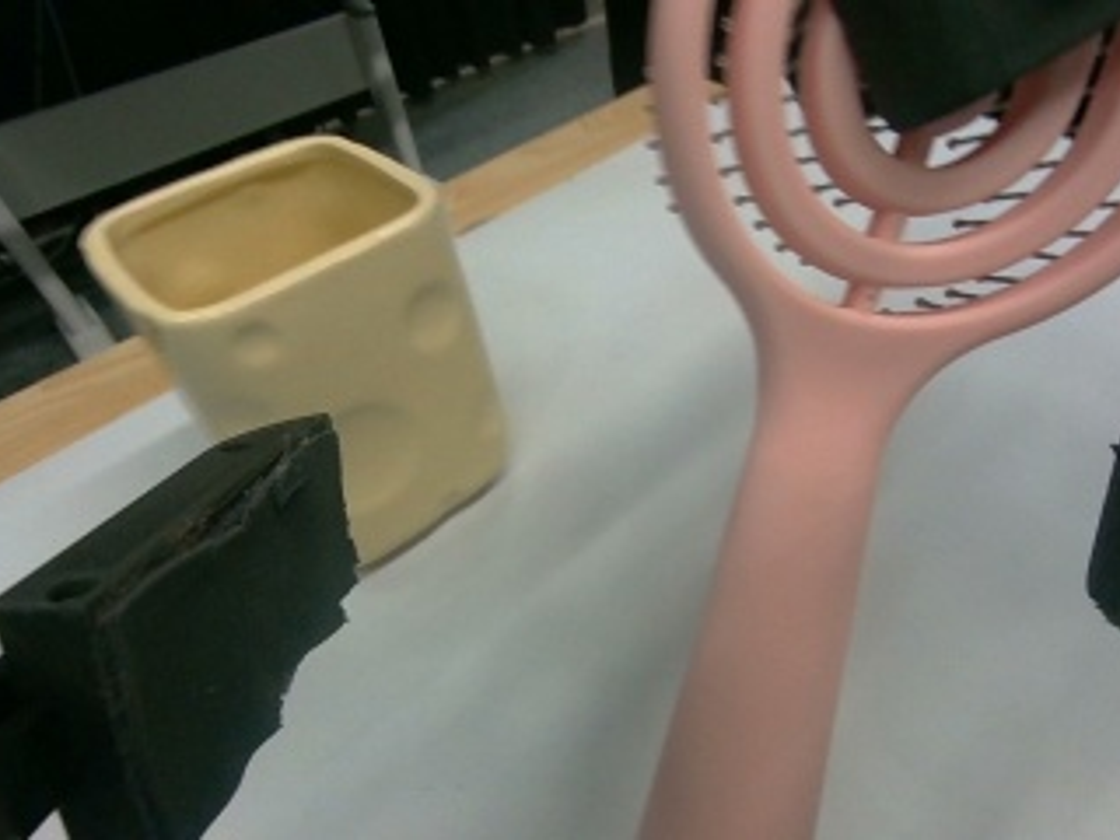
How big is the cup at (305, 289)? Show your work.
True size ≈ 13.1 cm
Edges: (220, 167), (457, 505)
Size in the image = √((457 − 220)² + (505 − 167)²) = 413 px
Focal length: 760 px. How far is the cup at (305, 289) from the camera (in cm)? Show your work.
Distance = focal length × true size / size in the image = 760 × 13.1 / 413 = 24.1 cm
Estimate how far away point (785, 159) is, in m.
0.089
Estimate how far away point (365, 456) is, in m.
0.226
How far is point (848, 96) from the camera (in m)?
0.090
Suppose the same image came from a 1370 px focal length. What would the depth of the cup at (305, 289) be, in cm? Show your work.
Distance = focal length × true size / size in the image = 1370 × 13.1 / 413 = 43.5 cm
